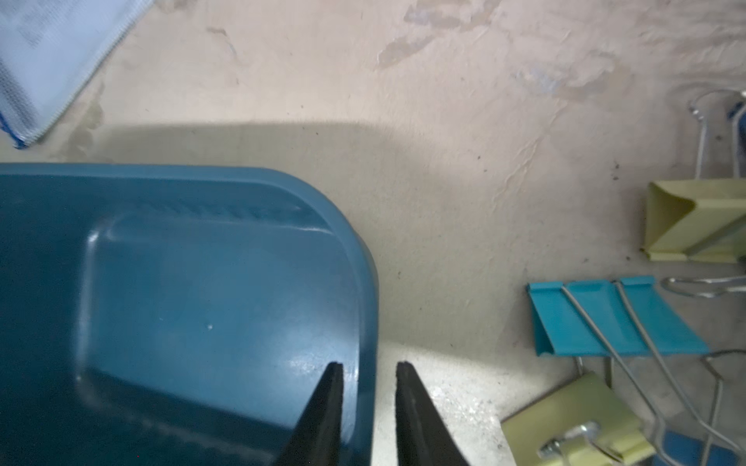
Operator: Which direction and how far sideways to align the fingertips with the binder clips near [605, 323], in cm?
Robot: right 10.1
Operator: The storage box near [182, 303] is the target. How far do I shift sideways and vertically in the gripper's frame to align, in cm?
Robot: left 12.7, down 3.2
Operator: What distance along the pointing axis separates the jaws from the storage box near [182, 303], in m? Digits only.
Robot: 0.074
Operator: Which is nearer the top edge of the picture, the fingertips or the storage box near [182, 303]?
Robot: the storage box near [182, 303]
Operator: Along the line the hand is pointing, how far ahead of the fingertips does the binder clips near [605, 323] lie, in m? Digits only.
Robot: 0.023
